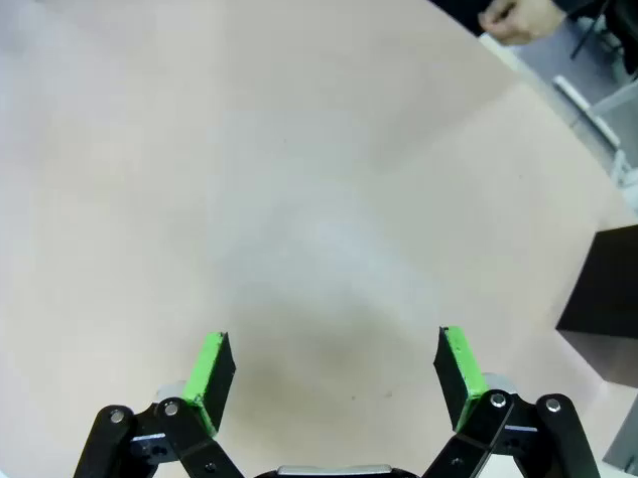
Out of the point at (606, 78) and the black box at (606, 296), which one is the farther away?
The point at (606, 78).
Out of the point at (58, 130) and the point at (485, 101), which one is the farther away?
The point at (485, 101).
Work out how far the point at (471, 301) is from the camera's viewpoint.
About 0.265 metres.
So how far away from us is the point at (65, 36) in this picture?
About 0.243 metres.
